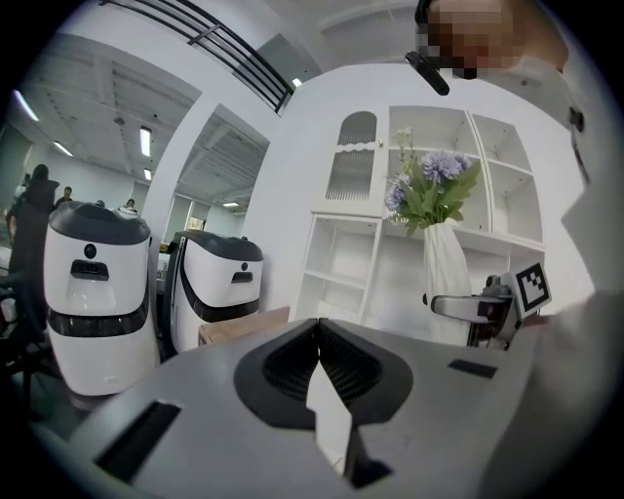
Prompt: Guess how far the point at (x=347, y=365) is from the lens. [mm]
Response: 73 mm.

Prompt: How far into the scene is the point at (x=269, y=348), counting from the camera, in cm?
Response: 6.5 cm.

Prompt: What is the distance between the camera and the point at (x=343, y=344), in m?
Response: 0.077 m.

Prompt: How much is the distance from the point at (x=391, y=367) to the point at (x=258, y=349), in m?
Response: 0.063 m.

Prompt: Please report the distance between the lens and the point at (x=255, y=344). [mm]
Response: 69 mm.

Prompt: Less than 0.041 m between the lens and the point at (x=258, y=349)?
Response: No.

